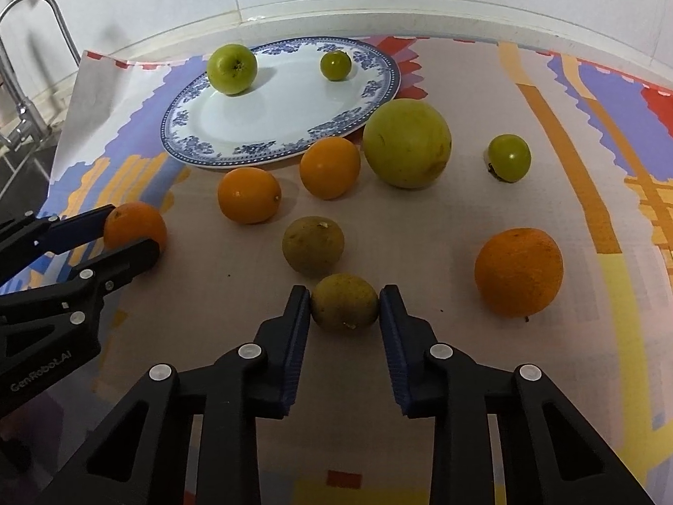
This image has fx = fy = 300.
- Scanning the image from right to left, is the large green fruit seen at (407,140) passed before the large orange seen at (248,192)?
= yes
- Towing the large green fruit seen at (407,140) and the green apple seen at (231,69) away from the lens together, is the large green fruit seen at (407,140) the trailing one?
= yes
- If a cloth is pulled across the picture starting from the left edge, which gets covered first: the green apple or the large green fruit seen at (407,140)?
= the green apple
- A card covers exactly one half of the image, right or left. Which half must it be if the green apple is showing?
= right
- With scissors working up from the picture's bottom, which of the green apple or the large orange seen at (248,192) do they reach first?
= the large orange
